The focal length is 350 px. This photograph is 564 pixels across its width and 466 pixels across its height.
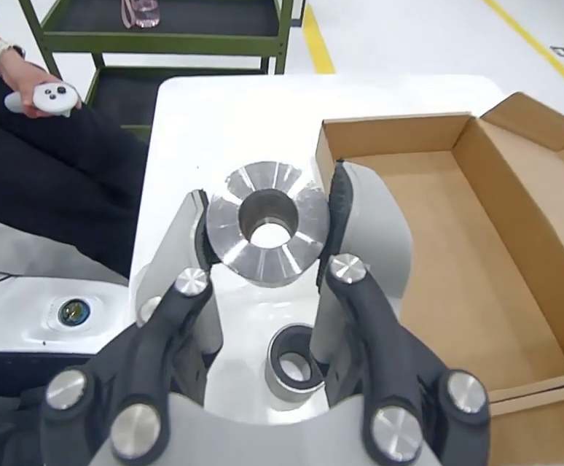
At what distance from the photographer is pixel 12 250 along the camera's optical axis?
40.37 inches

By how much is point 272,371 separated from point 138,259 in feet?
0.677

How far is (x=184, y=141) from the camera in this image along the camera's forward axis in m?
0.487

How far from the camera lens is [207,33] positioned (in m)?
0.946

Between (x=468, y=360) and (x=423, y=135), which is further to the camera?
(x=423, y=135)

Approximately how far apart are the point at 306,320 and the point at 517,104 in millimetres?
391

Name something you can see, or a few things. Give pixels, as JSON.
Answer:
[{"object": "ring", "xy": [235, 255]}]

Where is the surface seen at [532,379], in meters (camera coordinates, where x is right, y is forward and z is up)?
(0.242, 0.340, -0.143)

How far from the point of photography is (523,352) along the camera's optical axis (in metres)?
0.353

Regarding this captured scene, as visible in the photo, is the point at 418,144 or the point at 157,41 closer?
the point at 418,144

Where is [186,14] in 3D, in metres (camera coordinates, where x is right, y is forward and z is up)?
(-0.299, 0.992, 0.665)

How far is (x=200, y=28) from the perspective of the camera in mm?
958

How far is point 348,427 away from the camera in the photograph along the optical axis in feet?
0.208

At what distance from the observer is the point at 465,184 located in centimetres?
46.2

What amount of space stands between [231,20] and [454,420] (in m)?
1.162

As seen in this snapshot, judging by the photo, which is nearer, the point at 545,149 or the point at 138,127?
the point at 545,149

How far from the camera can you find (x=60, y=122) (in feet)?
2.033

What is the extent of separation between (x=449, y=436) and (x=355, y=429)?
0.018 metres
